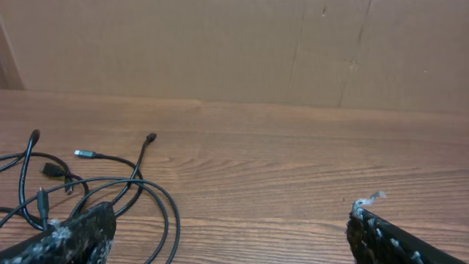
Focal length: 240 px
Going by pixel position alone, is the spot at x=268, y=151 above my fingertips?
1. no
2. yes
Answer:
2
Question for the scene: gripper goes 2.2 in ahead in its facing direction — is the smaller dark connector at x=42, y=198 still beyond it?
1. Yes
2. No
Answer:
1
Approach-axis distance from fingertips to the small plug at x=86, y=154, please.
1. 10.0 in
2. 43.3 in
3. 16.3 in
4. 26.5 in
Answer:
1
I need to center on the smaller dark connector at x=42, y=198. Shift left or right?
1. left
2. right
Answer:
1
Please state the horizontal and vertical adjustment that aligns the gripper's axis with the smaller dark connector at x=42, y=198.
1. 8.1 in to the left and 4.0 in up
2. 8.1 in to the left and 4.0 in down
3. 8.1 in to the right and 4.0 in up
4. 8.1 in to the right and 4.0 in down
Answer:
2
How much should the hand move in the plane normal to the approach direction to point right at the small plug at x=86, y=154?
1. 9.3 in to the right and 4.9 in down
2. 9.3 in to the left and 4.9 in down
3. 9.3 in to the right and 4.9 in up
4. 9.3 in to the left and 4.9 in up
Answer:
2
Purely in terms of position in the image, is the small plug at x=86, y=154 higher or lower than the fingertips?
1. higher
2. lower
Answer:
1
